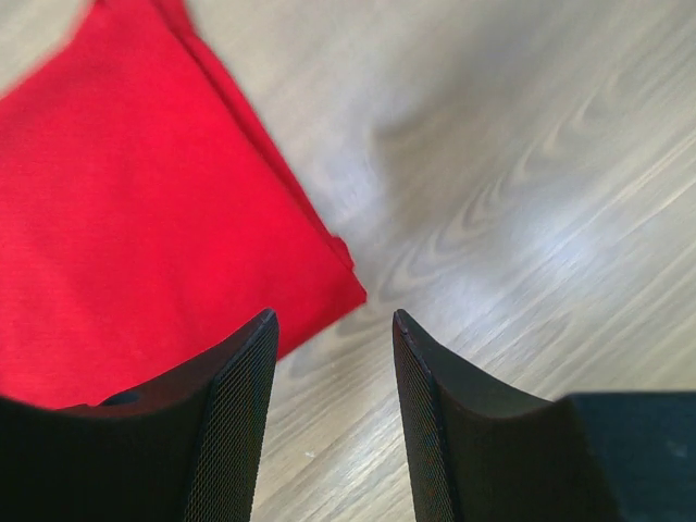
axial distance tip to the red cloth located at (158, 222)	8.2 cm
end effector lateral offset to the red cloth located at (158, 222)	left: 9.6 cm
